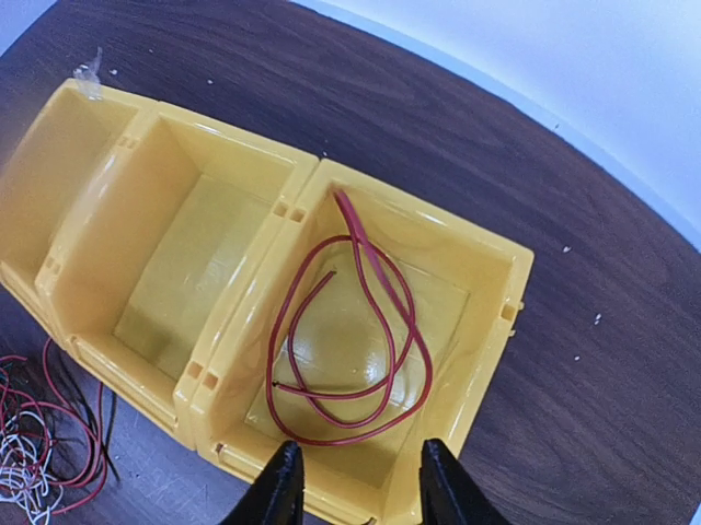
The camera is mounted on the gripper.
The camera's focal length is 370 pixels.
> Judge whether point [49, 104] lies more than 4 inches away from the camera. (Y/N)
Y
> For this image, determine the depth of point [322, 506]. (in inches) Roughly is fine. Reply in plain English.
Along the camera's viewing axis, point [322, 506] is 7 inches out.
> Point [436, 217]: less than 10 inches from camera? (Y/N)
Y
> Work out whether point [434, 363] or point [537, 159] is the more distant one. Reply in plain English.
Between point [434, 363] and point [537, 159], the object deeper in the scene is point [537, 159].
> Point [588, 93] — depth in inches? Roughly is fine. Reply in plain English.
Point [588, 93] appears at a camera distance of 10 inches.
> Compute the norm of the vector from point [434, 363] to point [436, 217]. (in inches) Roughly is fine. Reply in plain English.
Measured in 3D, the distance from point [434, 363] to point [436, 217] is 4 inches.
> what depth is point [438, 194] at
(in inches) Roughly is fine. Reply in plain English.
Point [438, 194] appears at a camera distance of 11 inches.
